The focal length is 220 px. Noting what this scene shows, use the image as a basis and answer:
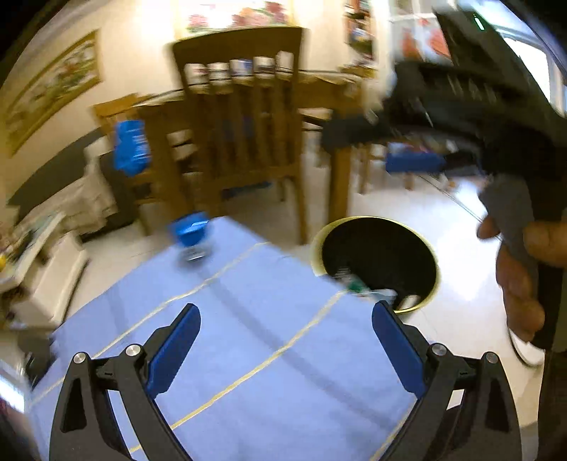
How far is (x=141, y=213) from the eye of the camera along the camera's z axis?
1.15m

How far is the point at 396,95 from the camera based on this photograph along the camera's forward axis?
0.240 ft

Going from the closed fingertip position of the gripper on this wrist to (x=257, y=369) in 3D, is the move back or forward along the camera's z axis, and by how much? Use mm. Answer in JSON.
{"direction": "forward", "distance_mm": 73}

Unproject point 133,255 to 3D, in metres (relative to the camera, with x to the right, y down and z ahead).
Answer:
(-0.901, 0.068, 1.070)

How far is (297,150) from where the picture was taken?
739 millimetres

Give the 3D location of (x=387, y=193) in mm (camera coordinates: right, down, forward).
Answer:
(708, -354, 1353)

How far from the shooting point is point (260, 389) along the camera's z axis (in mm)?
186

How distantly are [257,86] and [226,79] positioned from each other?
0.315 ft

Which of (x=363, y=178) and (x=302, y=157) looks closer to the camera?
(x=302, y=157)

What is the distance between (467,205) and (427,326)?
1187 millimetres

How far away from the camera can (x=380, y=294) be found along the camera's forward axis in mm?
472

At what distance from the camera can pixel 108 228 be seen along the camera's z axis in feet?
4.07

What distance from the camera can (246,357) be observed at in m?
0.21

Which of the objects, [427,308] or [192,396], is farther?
[427,308]

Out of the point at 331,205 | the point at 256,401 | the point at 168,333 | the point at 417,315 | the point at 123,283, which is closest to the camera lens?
the point at 168,333

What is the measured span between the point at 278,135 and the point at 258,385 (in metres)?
0.71

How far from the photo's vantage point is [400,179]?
1505 millimetres

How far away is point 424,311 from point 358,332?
67.8 cm

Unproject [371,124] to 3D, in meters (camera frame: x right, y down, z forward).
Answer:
(0.047, -0.065, 0.099)

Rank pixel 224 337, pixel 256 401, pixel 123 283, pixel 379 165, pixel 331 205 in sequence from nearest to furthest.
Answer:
pixel 256 401
pixel 224 337
pixel 123 283
pixel 331 205
pixel 379 165

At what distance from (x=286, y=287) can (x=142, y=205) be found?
1.73m

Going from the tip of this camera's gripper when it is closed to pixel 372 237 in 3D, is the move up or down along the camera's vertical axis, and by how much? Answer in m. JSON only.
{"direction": "up", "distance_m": 0.050}

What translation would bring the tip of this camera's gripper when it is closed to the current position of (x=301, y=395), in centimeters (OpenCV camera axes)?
(1.7, 11.5, 4.8)

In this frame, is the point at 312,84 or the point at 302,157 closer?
the point at 312,84

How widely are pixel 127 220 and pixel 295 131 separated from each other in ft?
4.45

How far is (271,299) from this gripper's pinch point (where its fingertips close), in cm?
15.1

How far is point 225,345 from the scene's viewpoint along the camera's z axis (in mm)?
228
